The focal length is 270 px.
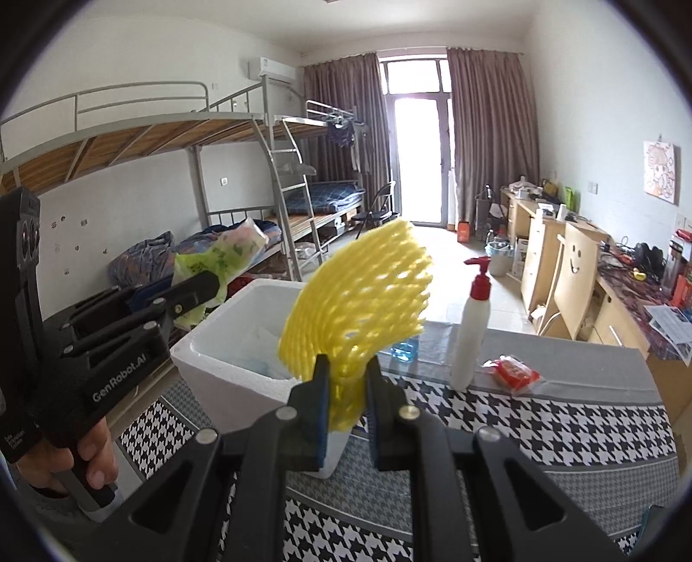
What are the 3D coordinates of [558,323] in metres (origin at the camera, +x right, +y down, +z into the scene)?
(1.134, 0.152, 1.073)

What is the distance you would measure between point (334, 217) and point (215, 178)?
142.1 centimetres

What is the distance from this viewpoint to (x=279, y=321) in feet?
1.18

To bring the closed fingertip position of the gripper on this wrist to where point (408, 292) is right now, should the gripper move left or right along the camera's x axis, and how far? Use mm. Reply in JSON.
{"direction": "right", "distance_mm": 25}

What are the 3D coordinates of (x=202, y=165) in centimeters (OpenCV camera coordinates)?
(-144.4, -130.3, 215.6)

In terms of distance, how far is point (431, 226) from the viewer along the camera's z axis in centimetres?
374.8

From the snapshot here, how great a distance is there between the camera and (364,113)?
310.6 centimetres

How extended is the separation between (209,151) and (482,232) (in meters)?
3.26

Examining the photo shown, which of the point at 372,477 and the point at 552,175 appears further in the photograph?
the point at 552,175

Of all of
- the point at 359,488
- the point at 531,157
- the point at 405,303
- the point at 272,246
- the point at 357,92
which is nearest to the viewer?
the point at 405,303

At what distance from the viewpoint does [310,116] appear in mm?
2317

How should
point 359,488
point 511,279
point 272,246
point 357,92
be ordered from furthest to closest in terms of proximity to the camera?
1. point 357,92
2. point 511,279
3. point 272,246
4. point 359,488

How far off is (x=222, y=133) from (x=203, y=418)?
228.5 centimetres

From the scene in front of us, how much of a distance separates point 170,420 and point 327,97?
4250 mm

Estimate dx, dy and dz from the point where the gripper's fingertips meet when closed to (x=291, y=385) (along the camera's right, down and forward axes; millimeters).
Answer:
(-43, 33, 62)

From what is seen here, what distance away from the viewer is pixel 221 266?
0.556 feet

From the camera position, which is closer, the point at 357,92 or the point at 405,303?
the point at 405,303

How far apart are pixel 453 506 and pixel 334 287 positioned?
0.10 meters

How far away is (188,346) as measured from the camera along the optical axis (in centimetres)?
24.0

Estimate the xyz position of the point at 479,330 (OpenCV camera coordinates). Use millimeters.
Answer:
(170, 46, 306)

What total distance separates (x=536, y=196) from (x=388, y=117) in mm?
2272

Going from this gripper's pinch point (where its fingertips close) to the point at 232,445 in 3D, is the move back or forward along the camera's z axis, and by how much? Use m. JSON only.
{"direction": "back", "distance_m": 0.065}

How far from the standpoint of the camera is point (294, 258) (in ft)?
6.34

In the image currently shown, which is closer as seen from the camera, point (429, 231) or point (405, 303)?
point (405, 303)

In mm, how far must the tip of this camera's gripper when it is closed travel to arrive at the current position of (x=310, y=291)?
43

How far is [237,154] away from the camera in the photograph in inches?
100.72

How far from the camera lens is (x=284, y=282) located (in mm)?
350
